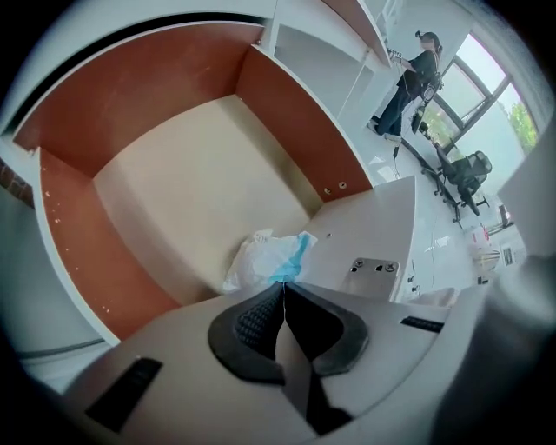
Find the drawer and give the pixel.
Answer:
(183,187)

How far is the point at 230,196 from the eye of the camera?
0.155m

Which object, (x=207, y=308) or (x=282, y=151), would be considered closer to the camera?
(x=207, y=308)

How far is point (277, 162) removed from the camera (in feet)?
0.612

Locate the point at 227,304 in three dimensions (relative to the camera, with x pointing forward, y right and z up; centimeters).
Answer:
(6.9, -3.4, -5.1)

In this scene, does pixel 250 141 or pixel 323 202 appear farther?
pixel 323 202

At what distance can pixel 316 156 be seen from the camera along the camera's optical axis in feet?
0.578

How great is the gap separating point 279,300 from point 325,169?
177mm

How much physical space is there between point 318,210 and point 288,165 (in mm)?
87

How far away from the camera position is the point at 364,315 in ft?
0.169

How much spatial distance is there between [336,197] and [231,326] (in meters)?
0.207

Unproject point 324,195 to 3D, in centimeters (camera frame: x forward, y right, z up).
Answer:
(21.0, 7.0, 4.3)

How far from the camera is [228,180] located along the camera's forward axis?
6.10 inches

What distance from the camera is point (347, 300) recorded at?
6.7 centimetres

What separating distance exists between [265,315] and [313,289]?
3.7 centimetres

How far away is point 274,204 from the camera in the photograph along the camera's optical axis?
0.591ft

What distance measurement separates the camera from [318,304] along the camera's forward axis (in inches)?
2.63

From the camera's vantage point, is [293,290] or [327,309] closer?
[327,309]
